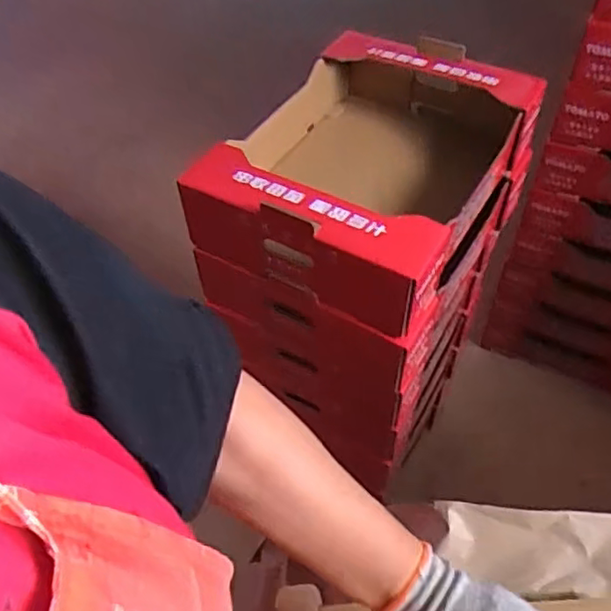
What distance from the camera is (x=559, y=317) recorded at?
133.3 cm

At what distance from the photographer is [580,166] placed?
1079 millimetres

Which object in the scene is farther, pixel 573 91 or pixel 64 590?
pixel 573 91

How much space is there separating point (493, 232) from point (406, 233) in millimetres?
313

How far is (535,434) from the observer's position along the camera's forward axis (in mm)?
1498

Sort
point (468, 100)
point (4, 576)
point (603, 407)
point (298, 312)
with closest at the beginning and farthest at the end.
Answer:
point (4, 576) < point (298, 312) < point (468, 100) < point (603, 407)

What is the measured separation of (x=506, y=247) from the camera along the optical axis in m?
1.28

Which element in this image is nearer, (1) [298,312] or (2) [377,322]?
(2) [377,322]

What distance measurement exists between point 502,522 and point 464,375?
1000 millimetres

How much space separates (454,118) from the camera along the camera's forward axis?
886 mm

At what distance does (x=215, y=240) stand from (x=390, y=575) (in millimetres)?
464

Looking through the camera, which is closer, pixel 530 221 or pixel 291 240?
pixel 291 240

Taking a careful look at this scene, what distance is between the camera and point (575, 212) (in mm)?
1142

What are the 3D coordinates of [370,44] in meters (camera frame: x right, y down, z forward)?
(0.091, -0.370, 0.887)

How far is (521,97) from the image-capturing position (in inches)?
32.28

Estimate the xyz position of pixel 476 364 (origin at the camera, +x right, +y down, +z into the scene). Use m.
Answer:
(0.409, 0.142, 1.500)

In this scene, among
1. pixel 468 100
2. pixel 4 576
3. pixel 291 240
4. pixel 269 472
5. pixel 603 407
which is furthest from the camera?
pixel 603 407

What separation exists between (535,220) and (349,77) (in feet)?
1.67

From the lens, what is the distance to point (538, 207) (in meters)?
1.17

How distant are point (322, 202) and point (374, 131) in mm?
309

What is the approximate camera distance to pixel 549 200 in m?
1.15

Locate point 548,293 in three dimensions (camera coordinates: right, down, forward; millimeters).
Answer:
(508, -25, 1311)

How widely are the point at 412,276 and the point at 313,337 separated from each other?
0.670 ft
